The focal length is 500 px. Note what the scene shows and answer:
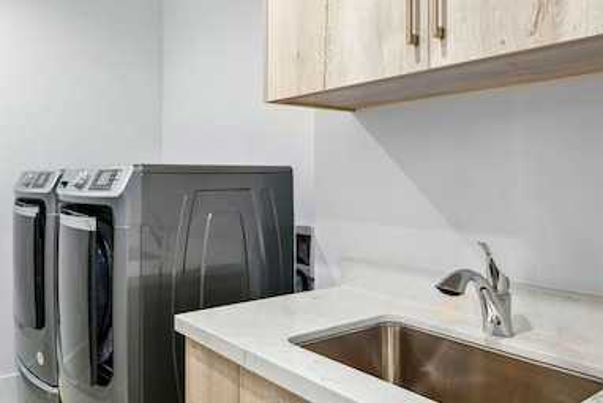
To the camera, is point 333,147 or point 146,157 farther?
point 146,157

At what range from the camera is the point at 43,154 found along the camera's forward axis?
8.79ft

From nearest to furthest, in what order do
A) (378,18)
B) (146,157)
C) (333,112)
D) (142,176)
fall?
(378,18) < (142,176) < (333,112) < (146,157)

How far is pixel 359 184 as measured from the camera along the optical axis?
5.97 ft

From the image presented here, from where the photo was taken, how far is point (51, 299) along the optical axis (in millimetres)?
1981

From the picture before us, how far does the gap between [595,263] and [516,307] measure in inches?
8.3

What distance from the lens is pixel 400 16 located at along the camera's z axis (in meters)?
1.17

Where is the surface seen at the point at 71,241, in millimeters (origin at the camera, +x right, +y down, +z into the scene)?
(-801, 138, 1661)

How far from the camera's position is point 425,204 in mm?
1629

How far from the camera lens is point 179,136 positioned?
9.87 feet

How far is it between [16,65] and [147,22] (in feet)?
2.87

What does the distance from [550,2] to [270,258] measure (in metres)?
1.26

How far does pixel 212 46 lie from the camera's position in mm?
2684

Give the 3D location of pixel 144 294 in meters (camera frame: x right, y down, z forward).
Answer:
(-0.49, 0.29, 1.52)

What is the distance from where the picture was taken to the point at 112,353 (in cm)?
153

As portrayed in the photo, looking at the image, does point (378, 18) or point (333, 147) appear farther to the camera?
point (333, 147)

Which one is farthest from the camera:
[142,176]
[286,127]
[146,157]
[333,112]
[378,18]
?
[146,157]

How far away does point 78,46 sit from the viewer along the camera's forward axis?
9.14 ft

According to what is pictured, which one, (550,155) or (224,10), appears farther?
(224,10)

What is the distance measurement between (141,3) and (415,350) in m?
2.64

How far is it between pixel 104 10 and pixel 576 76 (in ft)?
8.43

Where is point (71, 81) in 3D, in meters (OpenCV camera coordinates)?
(-1.35, -0.71, 2.77)

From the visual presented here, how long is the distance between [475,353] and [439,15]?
810 millimetres
